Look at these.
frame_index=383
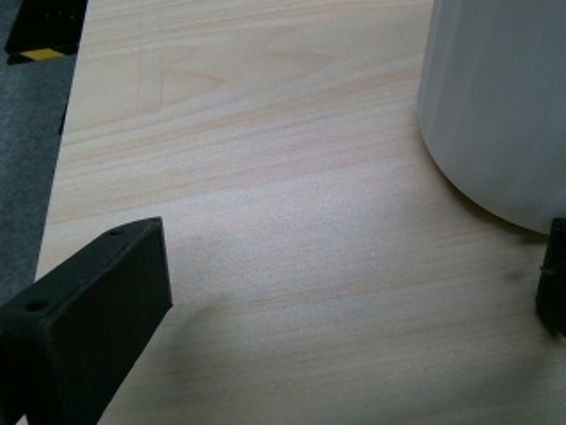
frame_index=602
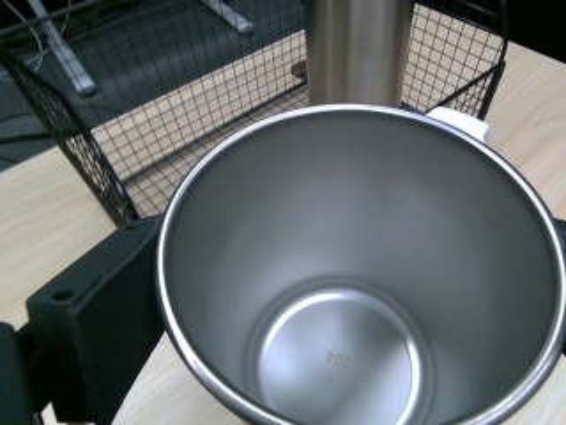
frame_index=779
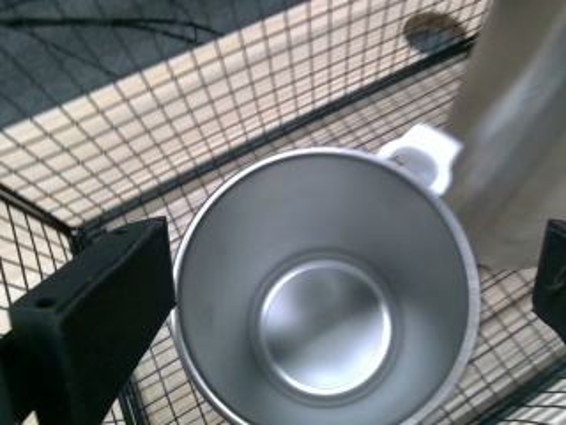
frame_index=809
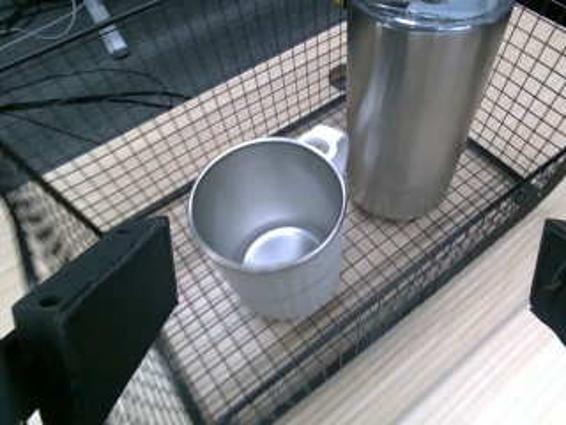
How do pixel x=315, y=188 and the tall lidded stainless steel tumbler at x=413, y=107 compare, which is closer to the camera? The tall lidded stainless steel tumbler at x=413, y=107.
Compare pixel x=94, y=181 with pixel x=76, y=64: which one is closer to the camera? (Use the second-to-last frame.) Pixel x=94, y=181.
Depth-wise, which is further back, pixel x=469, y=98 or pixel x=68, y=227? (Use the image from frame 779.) Pixel x=68, y=227.
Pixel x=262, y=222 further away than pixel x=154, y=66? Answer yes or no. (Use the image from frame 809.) No.
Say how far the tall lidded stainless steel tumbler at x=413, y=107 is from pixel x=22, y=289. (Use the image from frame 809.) 33.1 cm.
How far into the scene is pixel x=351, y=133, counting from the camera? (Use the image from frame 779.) 25.8 cm.
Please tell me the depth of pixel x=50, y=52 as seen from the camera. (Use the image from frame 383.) 115.4 cm.
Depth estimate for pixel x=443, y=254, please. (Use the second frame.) 10.4 cm.
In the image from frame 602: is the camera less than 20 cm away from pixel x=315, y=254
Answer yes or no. Yes.
